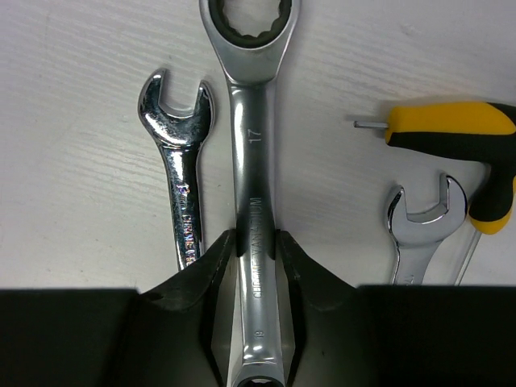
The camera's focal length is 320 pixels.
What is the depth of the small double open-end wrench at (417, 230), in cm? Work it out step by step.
Real size: about 3.1 cm
Edge pixels: (389, 233), (460, 226)
Size in the image = sqrt((460 - 389)^2 + (233 - 226)^2) = 71 px
Depth = focal length * real size / size in the image = 320 * 3.1 / 71 = 14.0 cm
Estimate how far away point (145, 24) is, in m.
0.109
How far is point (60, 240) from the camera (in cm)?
15.2
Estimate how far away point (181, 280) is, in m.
0.086
